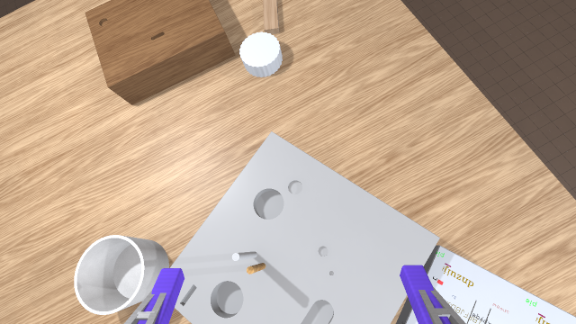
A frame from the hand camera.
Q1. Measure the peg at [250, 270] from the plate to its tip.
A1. Roughly 5 cm

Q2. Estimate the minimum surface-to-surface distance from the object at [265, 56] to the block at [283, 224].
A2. Roughly 10 cm

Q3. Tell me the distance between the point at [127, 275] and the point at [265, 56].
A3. Roughly 33 cm

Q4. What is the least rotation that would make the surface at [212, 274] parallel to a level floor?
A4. Roughly 0 deg

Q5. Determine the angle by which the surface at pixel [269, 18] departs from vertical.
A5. Roughly 90 deg

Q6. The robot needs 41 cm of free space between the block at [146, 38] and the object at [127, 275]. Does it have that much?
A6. No

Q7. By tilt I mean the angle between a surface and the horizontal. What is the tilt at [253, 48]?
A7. Roughly 0 deg

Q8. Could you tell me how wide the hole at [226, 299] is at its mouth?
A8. Roughly 3 cm

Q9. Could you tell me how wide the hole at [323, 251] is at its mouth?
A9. Roughly 1 cm

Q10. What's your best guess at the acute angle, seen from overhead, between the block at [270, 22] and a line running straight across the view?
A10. Roughly 86 deg

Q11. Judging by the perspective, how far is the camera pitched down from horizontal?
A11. Roughly 72 deg

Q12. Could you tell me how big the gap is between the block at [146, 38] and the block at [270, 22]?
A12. Roughly 5 cm

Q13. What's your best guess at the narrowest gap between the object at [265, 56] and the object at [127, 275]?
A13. Roughly 25 cm

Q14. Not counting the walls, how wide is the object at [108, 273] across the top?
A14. Roughly 7 cm

